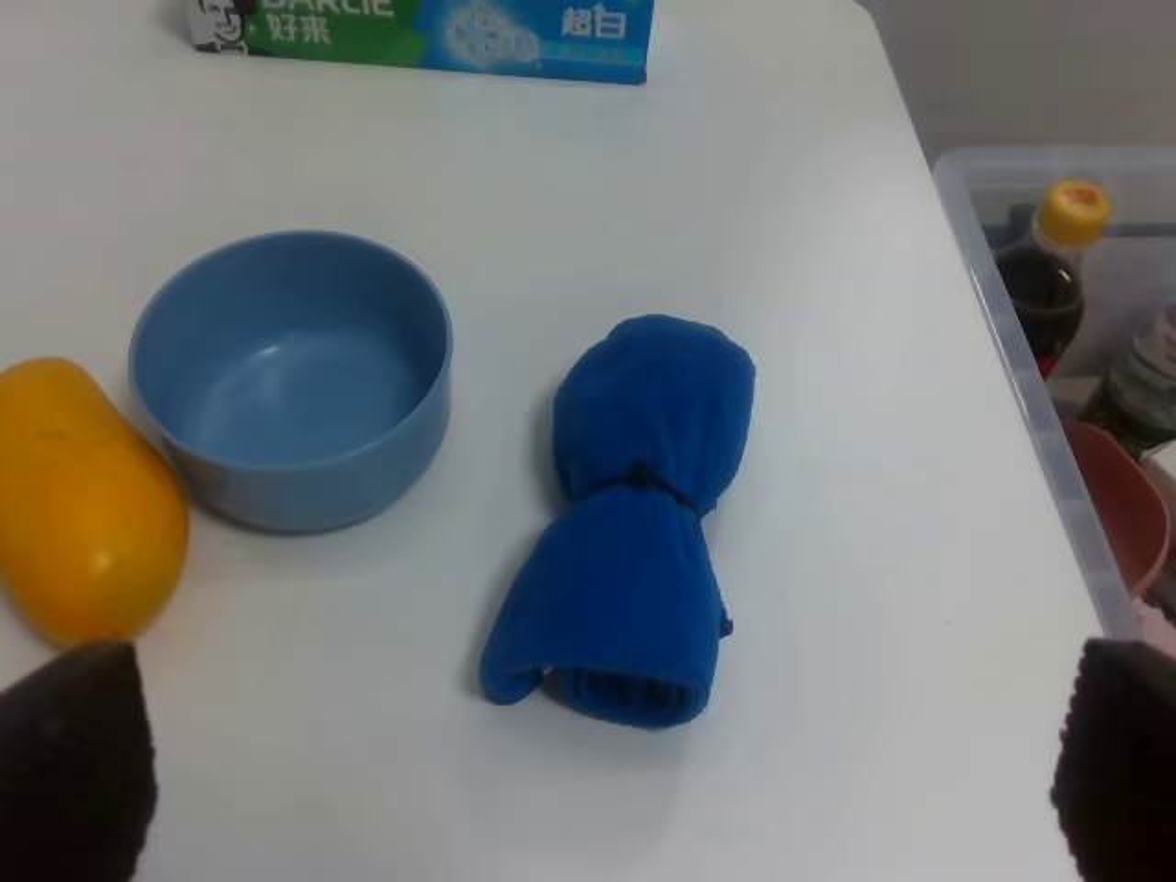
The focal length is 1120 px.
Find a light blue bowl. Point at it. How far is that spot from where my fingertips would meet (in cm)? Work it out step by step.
Where the fingertips would meet: pixel (615, 721), depth: about 12.0 cm
Light blue bowl: pixel (293, 395), depth: about 45.7 cm
Ahead = object depth - fingertip depth = 45.7 - 12.0 = 33.7 cm
Right of the fingertips: about -12.4 cm
Down from the fingertips: about -4.9 cm
Distance = sqrt(ahead^2 + right^2 + down^2) = sqrt(33.7^2 + (-12.4)^2 + (-4.9)^2) = 36.2 cm
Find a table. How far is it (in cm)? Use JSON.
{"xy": [882, 609], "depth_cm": 42.2}
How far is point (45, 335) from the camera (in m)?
0.471
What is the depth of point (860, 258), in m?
0.536
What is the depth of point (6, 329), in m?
0.471
